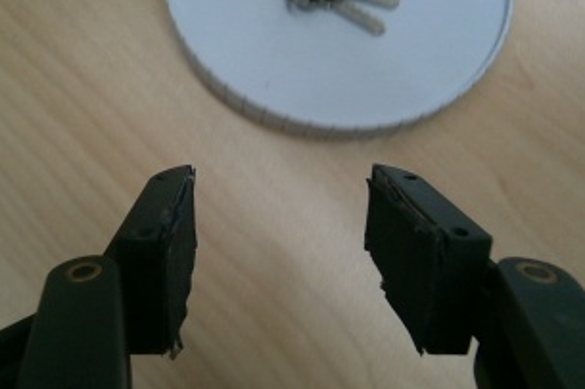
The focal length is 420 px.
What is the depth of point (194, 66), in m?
0.197
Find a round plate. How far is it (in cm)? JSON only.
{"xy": [325, 79], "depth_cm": 19.0}
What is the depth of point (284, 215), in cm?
18.2
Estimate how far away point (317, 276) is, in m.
0.176
